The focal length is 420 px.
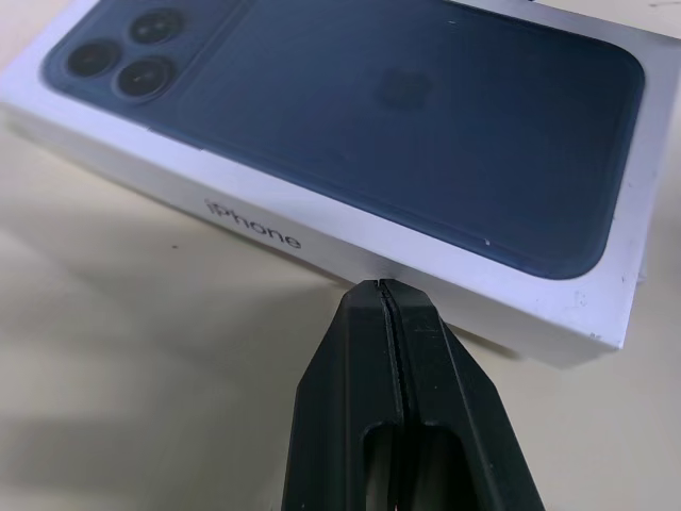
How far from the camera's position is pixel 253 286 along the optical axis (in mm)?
114

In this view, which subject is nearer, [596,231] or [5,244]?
[596,231]

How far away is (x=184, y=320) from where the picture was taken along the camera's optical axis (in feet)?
0.36

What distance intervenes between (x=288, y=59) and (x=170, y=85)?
0.099 feet

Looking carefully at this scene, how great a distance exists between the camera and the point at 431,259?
0.08 metres

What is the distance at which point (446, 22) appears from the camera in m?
0.11

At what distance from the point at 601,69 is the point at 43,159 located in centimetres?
16.1

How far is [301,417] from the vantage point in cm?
6.1

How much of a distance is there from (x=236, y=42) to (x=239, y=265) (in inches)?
2.33

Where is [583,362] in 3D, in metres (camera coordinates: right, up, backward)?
(0.051, -0.022, -0.087)

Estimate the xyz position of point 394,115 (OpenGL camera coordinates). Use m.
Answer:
(0.013, 0.033, -0.099)

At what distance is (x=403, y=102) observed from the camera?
0.10 m

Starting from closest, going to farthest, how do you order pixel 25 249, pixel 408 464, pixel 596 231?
pixel 408 464, pixel 596 231, pixel 25 249

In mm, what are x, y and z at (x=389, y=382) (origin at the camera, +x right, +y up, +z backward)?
(7, -19, -62)

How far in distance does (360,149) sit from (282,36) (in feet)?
0.14

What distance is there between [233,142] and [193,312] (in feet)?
0.15

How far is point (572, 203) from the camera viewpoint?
0.288ft

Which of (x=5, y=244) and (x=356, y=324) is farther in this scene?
(x=5, y=244)

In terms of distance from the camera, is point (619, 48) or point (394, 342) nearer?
point (394, 342)

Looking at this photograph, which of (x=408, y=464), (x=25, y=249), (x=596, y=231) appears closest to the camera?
(x=408, y=464)

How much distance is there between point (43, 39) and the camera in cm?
11.1

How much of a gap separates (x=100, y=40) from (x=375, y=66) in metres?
0.07

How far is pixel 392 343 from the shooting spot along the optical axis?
6.9cm
